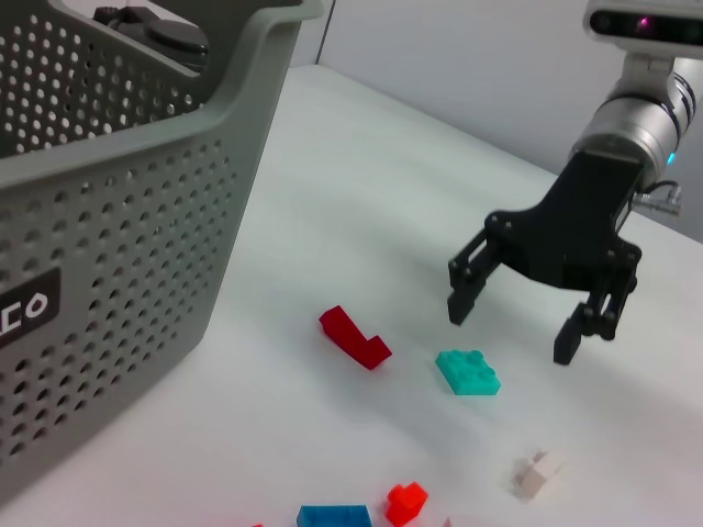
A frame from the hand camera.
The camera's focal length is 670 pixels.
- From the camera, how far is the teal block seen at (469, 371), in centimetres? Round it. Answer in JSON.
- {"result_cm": 43}
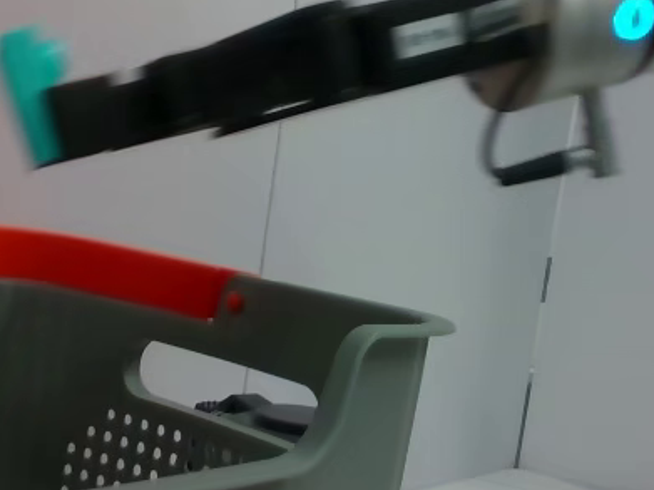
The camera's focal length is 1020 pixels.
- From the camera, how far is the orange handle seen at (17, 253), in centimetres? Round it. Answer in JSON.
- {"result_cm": 48}
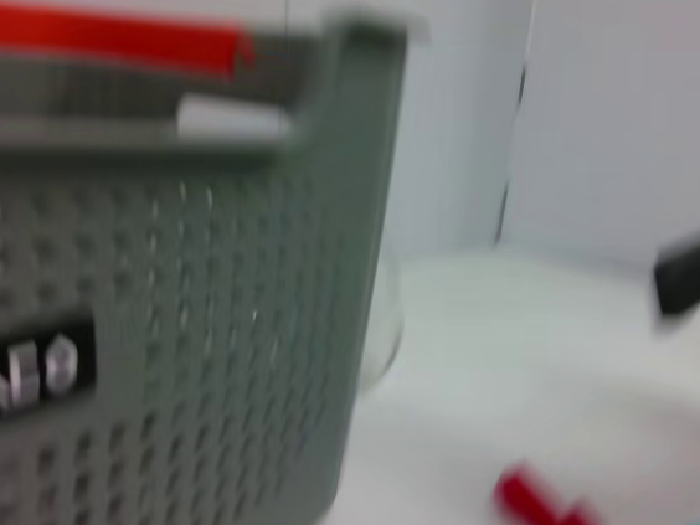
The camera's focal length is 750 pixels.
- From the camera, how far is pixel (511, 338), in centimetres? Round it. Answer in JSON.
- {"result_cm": 59}
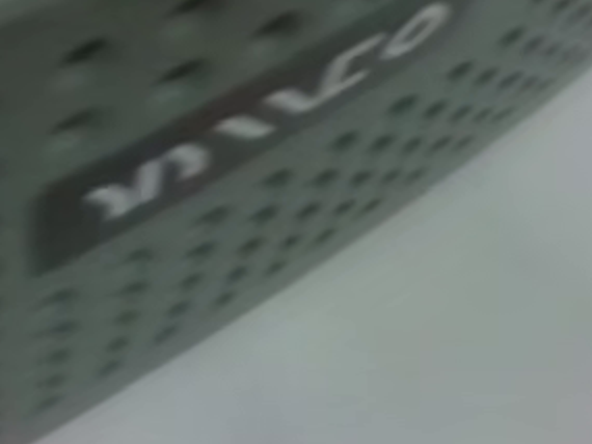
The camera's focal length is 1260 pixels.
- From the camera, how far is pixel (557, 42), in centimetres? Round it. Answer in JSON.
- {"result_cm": 21}
